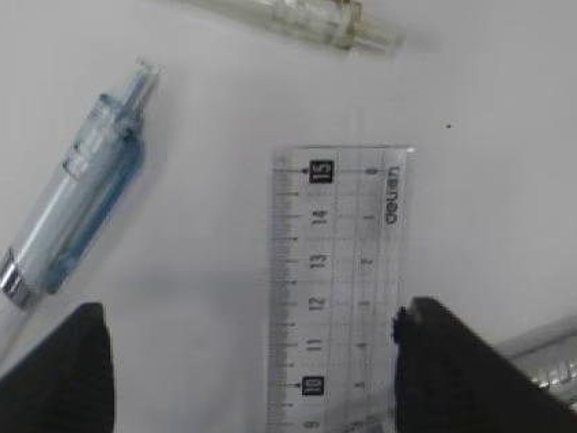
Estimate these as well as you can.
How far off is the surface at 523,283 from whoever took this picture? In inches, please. The surface at 523,283 sits about 6.6 in away.
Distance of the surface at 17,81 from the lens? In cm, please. That's 15.7 cm.
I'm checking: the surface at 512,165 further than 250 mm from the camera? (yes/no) no
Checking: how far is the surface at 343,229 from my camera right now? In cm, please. About 14.6 cm.
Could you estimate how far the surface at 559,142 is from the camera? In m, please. 0.162 m or so.
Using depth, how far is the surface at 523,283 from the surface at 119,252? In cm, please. Approximately 9.9 cm.
